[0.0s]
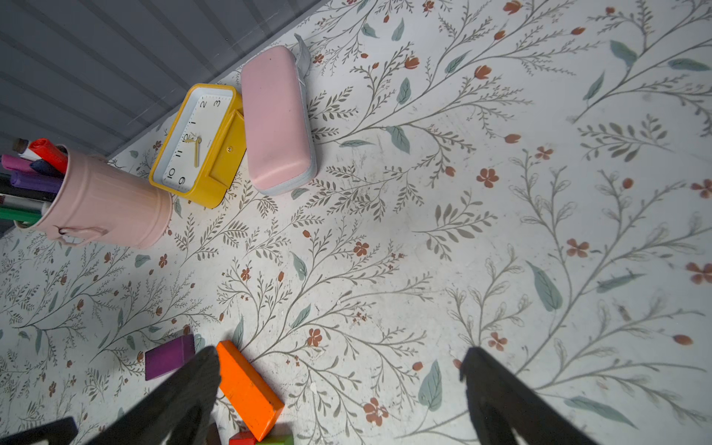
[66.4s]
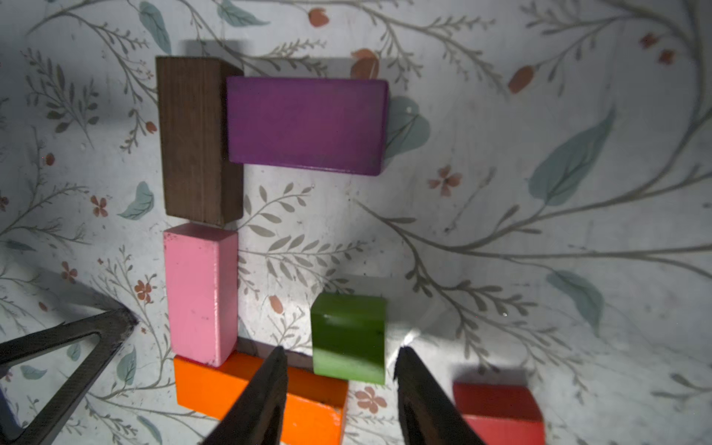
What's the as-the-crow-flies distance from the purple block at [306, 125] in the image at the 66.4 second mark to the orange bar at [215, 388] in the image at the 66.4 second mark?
about 12.6 cm
